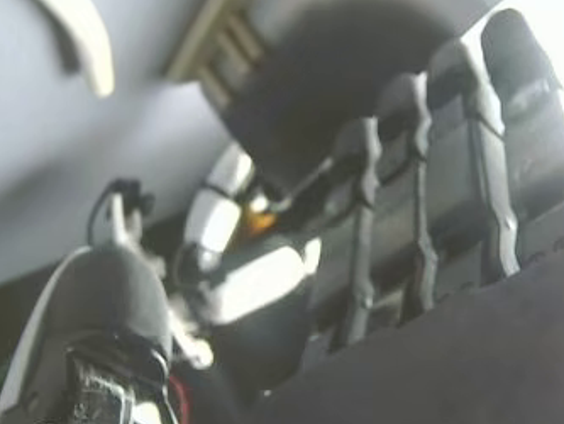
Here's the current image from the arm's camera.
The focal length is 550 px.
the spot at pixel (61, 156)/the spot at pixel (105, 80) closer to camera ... The spot at pixel (105, 80).
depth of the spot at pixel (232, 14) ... 38.6 cm.
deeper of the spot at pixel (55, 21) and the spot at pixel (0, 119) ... The spot at pixel (0, 119).
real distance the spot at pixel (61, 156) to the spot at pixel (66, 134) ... 4.4 cm.
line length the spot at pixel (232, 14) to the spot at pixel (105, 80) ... 9.6 cm.
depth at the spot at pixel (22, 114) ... 40.7 cm.
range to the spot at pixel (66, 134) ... 47.1 cm.
